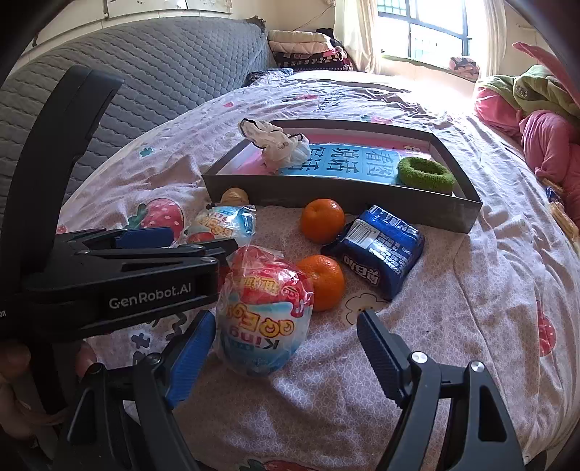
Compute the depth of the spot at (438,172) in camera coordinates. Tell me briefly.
Estimated at 21.6 cm.
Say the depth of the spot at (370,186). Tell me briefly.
Looks like 18.0 cm.
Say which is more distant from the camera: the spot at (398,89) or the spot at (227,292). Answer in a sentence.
That would be the spot at (398,89).
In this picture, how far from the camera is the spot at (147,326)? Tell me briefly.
Roughly 15.6 cm.
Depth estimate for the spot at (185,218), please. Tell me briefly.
Maybe 22.8 cm.
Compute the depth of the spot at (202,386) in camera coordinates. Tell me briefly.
About 12.2 cm.
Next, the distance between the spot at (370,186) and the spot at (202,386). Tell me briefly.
Straight line: 20.5 cm.
